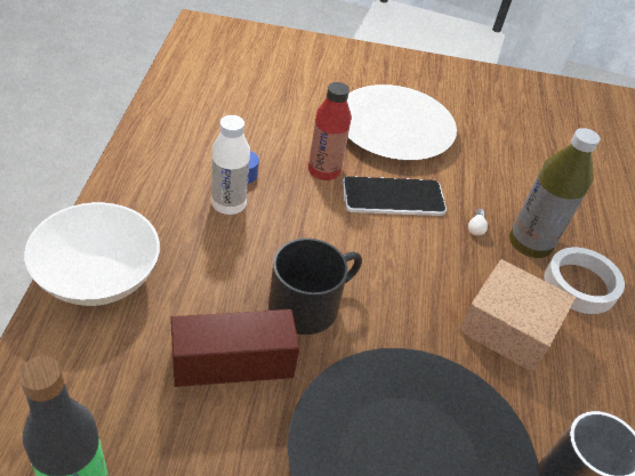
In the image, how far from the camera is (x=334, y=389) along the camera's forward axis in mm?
768

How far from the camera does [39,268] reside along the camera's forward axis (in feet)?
2.672

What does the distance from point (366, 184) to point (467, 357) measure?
1.027ft

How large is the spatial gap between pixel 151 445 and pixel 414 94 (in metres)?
0.745

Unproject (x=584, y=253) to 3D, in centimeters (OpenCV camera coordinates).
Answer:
(36.4, 2.3, 96.1)

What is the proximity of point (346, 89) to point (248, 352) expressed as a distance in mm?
407

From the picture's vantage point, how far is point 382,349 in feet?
2.642

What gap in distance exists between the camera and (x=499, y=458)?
2.434 ft

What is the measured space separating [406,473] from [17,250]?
162.7 cm

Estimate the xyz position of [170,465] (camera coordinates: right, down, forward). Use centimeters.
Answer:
(-15.3, 23.7, 69.6)

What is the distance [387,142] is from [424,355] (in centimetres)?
42.0

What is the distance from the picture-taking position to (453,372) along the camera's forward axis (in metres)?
0.801

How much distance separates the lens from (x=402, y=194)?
102.2 cm

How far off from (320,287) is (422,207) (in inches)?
8.68

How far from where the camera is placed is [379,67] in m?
1.264

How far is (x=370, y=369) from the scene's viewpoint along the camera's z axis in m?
0.793

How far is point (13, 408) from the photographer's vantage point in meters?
0.716

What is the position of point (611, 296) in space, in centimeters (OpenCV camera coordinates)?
(38.2, 7.7, 91.2)
